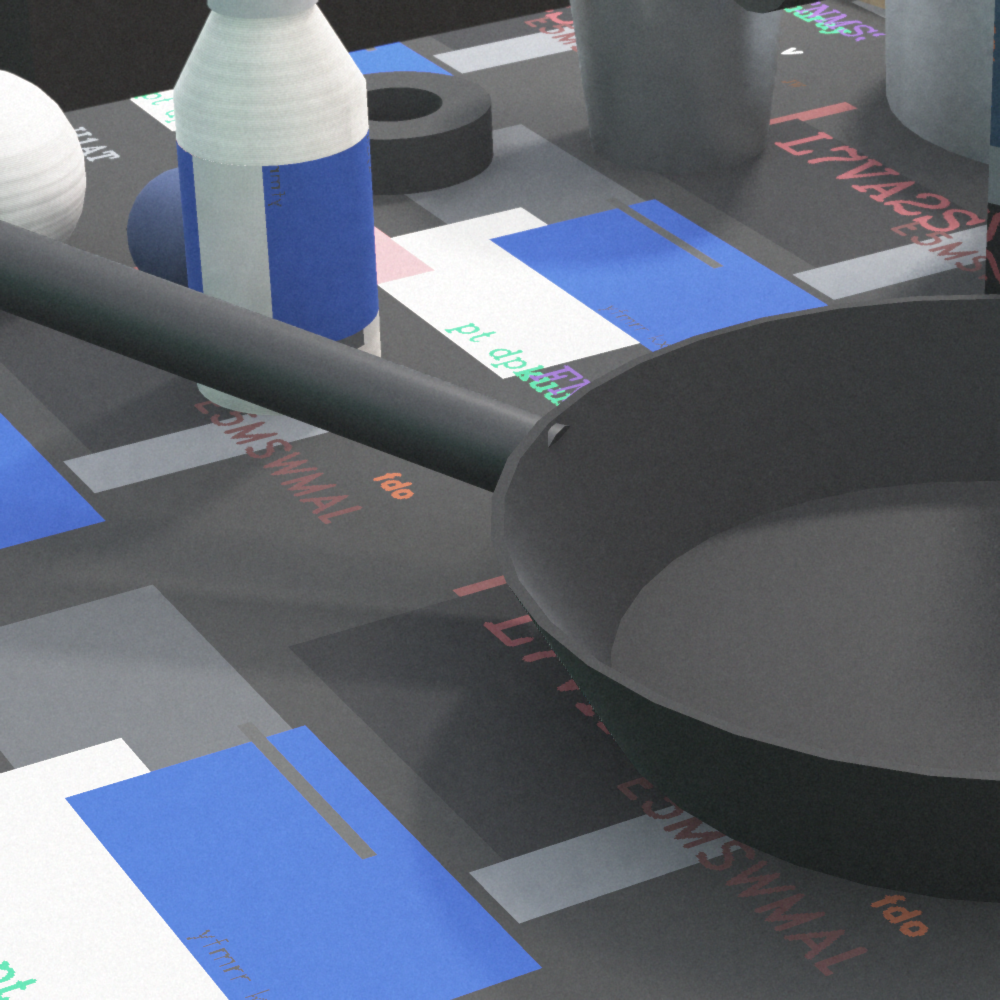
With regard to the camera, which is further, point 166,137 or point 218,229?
point 166,137

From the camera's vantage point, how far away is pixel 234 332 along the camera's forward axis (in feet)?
2.715

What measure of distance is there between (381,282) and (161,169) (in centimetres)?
12.5

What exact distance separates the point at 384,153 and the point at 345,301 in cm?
15.5

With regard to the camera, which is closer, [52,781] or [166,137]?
[52,781]

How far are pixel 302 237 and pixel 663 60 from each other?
0.198 meters

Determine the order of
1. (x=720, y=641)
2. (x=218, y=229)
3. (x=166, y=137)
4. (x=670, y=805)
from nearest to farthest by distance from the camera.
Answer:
(x=670, y=805) < (x=720, y=641) < (x=218, y=229) < (x=166, y=137)

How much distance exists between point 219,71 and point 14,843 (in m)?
0.247

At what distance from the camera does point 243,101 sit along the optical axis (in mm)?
880

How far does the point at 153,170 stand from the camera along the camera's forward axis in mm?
1088

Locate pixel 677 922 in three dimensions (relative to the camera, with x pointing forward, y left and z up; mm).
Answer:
(693, -37, -88)

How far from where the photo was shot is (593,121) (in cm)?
108.1

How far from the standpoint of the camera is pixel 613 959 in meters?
0.682

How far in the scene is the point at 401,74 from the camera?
43.57 inches

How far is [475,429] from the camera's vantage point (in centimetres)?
80.6

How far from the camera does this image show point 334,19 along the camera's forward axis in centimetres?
258.7

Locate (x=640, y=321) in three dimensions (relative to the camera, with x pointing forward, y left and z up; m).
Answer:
(0.967, -0.041, 0.052)

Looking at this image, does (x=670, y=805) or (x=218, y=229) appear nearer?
(x=670, y=805)

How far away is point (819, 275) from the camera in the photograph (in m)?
0.992

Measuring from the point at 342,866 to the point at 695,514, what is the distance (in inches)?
6.45

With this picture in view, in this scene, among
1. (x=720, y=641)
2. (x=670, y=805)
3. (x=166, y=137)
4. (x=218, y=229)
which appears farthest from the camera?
(x=166, y=137)

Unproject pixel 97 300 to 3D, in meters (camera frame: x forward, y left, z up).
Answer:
(0.838, 0.102, 0.051)

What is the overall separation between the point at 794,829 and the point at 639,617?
0.381 ft
